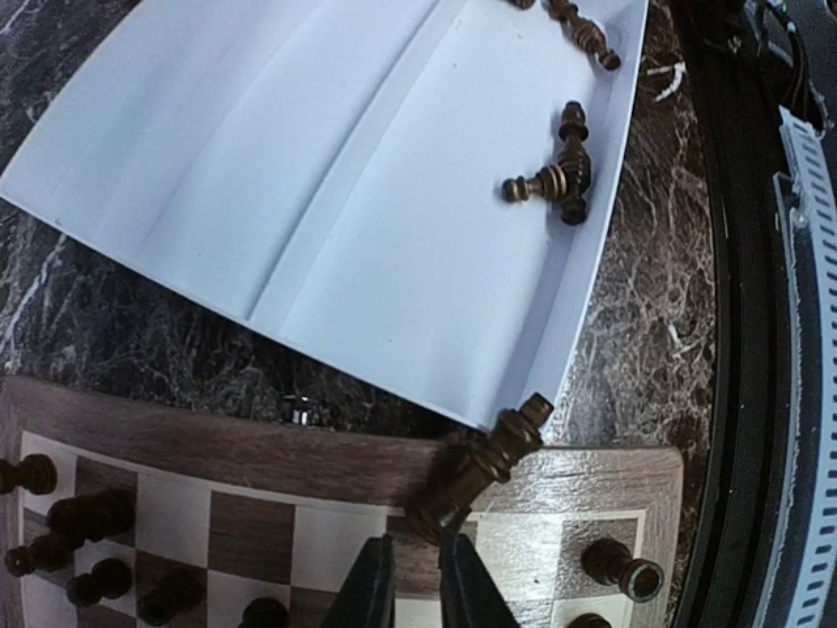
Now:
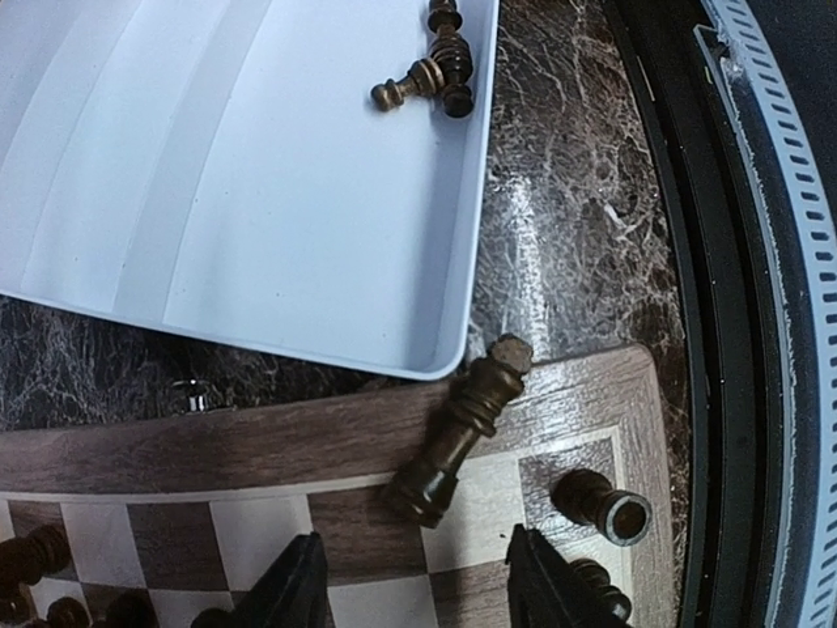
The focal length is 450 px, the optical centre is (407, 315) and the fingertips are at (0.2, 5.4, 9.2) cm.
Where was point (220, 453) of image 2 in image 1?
[318, 466]
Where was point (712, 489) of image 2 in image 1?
[702, 582]
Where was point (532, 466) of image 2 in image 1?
[571, 529]
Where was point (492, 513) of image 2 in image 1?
[532, 561]
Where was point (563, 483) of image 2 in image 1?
[593, 547]
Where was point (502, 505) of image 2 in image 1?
[542, 556]
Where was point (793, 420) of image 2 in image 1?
[783, 537]
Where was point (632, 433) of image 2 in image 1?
[654, 519]
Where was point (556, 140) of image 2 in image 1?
[642, 260]
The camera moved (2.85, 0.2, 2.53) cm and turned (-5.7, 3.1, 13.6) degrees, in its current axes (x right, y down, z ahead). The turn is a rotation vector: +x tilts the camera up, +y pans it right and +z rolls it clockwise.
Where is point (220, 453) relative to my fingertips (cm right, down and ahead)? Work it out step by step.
Same point in image 1: (318, 466)
Lens distortion: too large to triangulate
Depth ≈ 11.9 cm
Right of the camera ≈ -5.4 cm
Down from the camera ≈ 4.0 cm
Offset = (right, down, depth) - fingertips = (-5.4, 4.0, 11.9) - (0.2, 5.4, 9.2) = (-5.6, -1.4, 2.7) cm
Between the fingers? no
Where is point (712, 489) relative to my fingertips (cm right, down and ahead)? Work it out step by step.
Same point in image 1: (702, 582)
Lens distortion: too large to triangulate
Depth ≈ 14.6 cm
Right of the camera ≈ 12.6 cm
Down from the camera ≈ 7.2 cm
Offset = (right, down, depth) - fingertips = (12.6, 7.2, 14.6) - (0.2, 5.4, 9.2) = (12.4, 1.8, 5.4) cm
Between the fingers? no
